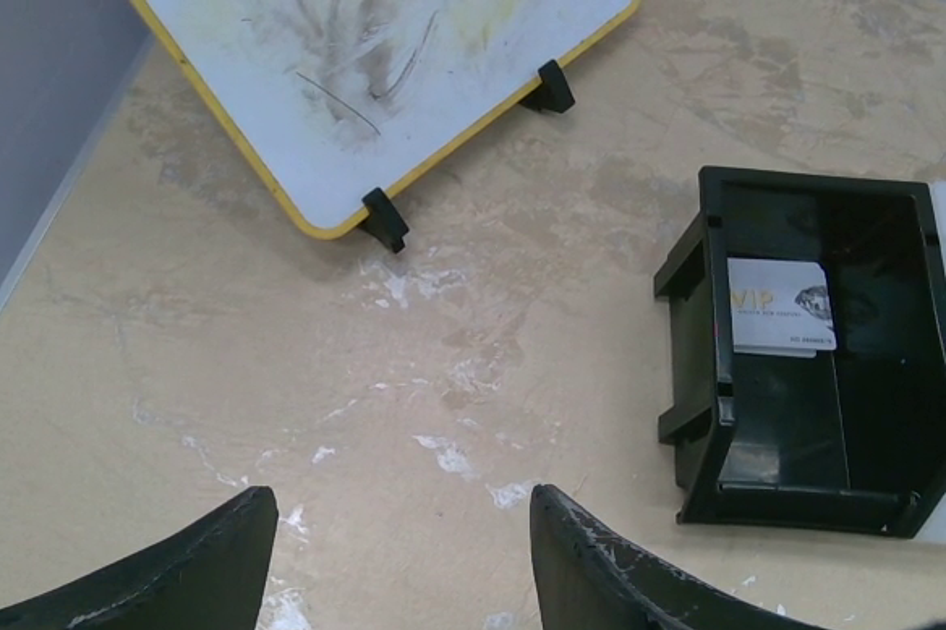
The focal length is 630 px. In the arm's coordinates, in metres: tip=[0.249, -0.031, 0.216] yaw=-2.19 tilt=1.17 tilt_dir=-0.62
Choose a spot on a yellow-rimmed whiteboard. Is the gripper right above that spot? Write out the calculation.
Yellow-rimmed whiteboard: pixel (342, 96)
Spot straight below the gripper: (415, 565)
Gap right in the image: about -0.042 m
Gap up in the image: about 0.254 m
Image right, in the arm's axes = (cos(yaw), sin(yaw)) = (cos(-2.19), sin(-2.19)) = (-0.580, -0.814)
Image up, in the arm's axes = (-sin(yaw), cos(yaw)) = (0.814, -0.580)
Move = gap right * image right + gap up * image up = -0.042 * (-0.580, -0.814) + 0.254 * (0.814, -0.580) = (0.231, -0.113) m
New position = tip + move = (0.249, -0.031) + (0.231, -0.113) = (0.480, -0.144) m
Distance to move = sqrt(0.231^2 + (-0.113)^2) = 0.257 m
Lined up (within 0.02 m)? 0.257 >= 0.02, so no
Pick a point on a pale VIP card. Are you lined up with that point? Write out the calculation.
Pale VIP card: pixel (778, 298)
Spot straight below the gripper: (415, 565)
Gap right in the image: about 0.219 m
Gap up in the image: about 0.153 m
Image right, in the arm's axes = (cos(yaw), sin(yaw)) = (cos(-2.19), sin(-2.19)) = (-0.580, -0.814)
Image up, in the arm's axes = (-sin(yaw), cos(yaw)) = (0.814, -0.580)
Move = gap right * image right + gap up * image up = 0.219 * (-0.580, -0.814) + 0.153 * (0.814, -0.580) = (-0.002, -0.267) m
New position = tip + move = (0.249, -0.031) + (-0.002, -0.267) = (0.247, -0.298) m
Distance to move = sqrt((-0.002)^2 + (-0.267)^2) = 0.267 m
Lined up (within 0.02 m)? 0.267 >= 0.02, so no
